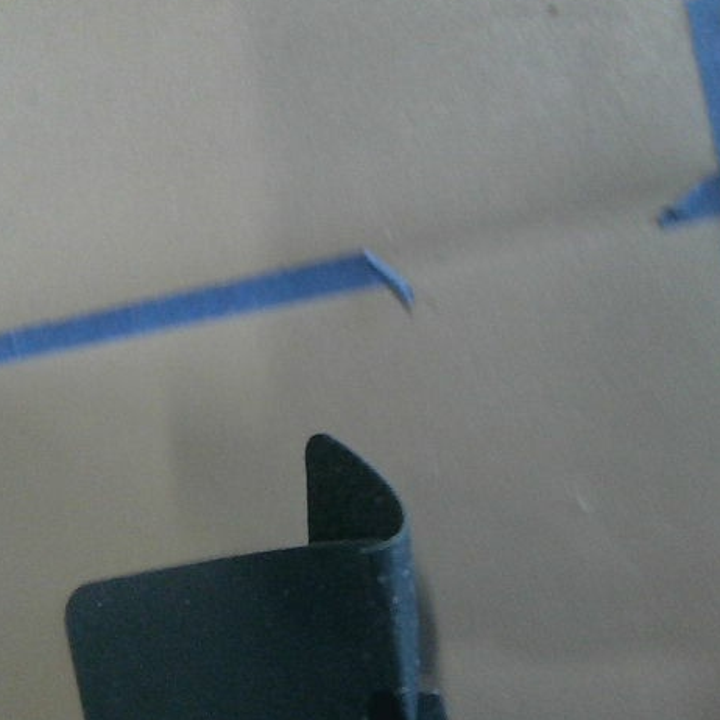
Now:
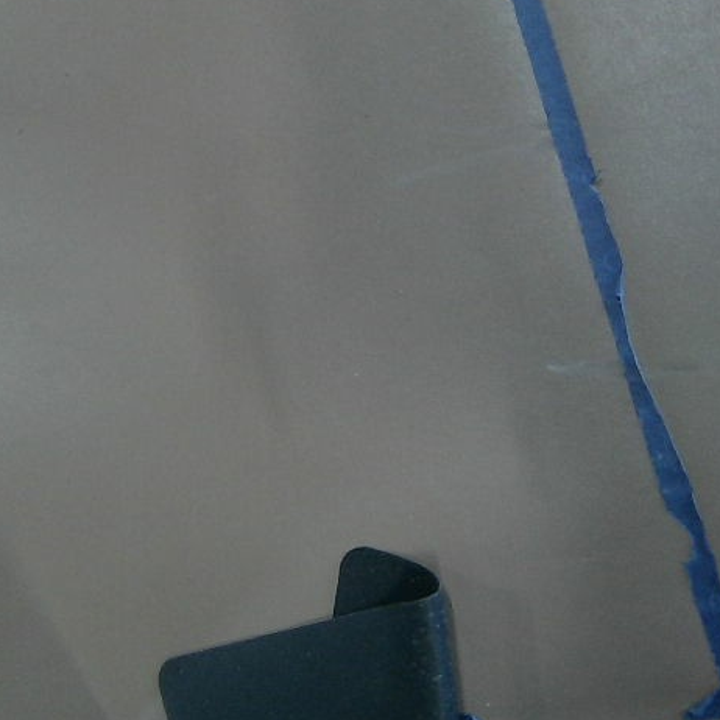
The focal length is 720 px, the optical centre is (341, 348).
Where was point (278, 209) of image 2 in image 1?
out of view
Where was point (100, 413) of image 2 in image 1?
out of view
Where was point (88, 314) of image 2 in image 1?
out of view
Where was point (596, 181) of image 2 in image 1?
out of view
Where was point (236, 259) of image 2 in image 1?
out of view
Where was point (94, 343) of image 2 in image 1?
out of view
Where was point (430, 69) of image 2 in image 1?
out of view
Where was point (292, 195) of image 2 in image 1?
out of view
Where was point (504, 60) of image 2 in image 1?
out of view
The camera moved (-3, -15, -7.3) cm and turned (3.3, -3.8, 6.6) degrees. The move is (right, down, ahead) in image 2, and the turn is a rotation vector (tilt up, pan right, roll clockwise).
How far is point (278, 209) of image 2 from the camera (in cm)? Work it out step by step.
Match in image 1: out of view, so can't triangulate
Estimated depth ≈ 31.0 cm
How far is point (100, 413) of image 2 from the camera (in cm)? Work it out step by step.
Match in image 1: out of view, so can't triangulate
Estimated depth ≈ 34.7 cm
